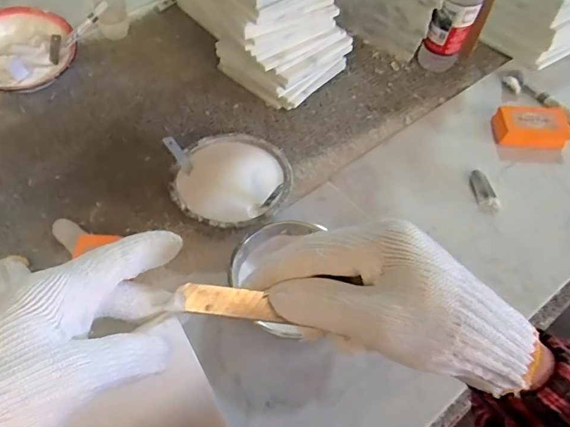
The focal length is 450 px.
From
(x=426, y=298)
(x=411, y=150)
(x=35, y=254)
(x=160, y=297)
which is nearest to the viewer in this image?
(x=426, y=298)

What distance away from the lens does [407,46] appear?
33.27 inches

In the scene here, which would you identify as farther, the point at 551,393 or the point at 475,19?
the point at 475,19

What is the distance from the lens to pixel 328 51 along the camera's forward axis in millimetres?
754

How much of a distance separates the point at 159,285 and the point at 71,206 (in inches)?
7.51

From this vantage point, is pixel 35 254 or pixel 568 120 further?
pixel 568 120

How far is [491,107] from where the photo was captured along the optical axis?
774mm

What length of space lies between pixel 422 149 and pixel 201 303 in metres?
0.558

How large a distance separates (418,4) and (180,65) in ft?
1.364

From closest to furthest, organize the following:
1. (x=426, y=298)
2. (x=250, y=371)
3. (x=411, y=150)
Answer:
(x=426, y=298)
(x=250, y=371)
(x=411, y=150)

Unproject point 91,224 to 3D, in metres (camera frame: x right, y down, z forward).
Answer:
(-0.274, 0.015, 0.600)

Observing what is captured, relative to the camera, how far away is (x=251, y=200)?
0.590m

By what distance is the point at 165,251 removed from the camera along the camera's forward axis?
25.5 centimetres

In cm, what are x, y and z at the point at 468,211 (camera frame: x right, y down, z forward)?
(24.6, -0.2, 65.3)

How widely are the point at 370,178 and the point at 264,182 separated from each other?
16.8cm

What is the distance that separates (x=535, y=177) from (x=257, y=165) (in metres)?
0.414

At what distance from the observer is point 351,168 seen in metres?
0.698

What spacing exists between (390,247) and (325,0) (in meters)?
0.560

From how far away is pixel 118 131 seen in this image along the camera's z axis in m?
0.708

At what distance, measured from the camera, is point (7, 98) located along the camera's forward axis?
0.713 meters

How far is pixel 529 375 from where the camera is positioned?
0.773 ft

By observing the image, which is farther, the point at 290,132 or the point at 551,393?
the point at 290,132

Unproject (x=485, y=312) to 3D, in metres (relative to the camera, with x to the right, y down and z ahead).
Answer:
(0.096, 0.049, 0.233)
